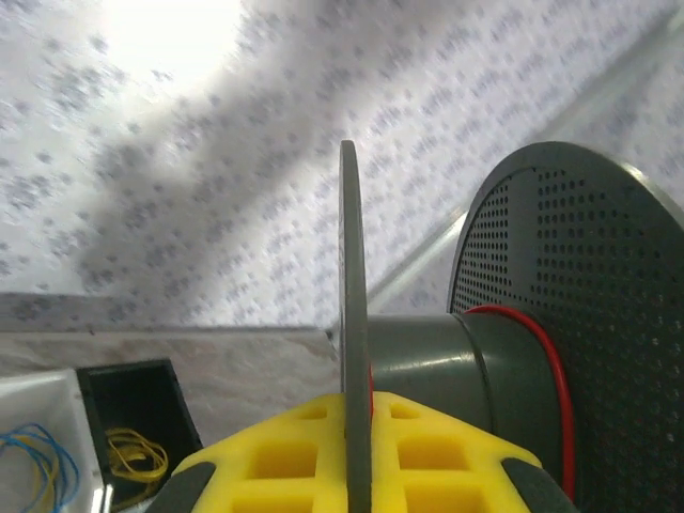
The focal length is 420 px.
So how far is the surface at [323, 336] from the surface at [335, 21]?
1. 1494 mm 2. 720 mm
Answer: 2
What's the depth to the surface at [430, 305]?
1. 532 mm 2. 1666 mm 3. 942 mm
Answer: 3
How far would I have to move to get from the surface at [115, 223] to the surface at [430, 305] in a straight line?
1. 655 mm 2. 1105 mm
Answer: 1
From the camera's viewpoint, is the surface at [197, 117] closer in than the surface at [323, 336]?
1. No 2. Yes
Answer: 2
how far away is the surface at [515, 37] from the camera in this shot
1. 250 mm 2. 384 mm 3. 588 mm
Answer: 3
